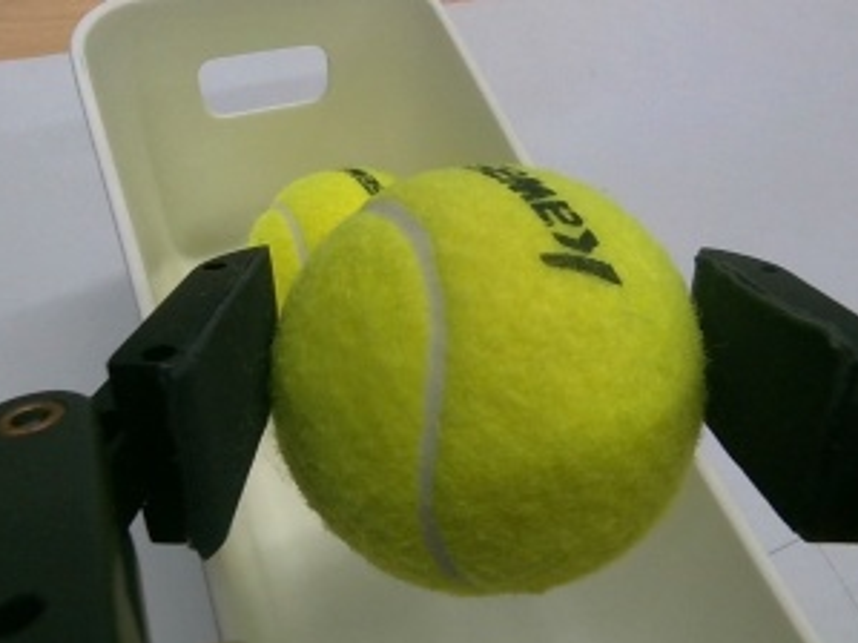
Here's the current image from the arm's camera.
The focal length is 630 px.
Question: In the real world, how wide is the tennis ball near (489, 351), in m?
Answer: 0.056 meters wide.

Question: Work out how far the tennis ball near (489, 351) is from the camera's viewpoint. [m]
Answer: 0.066 meters or so.

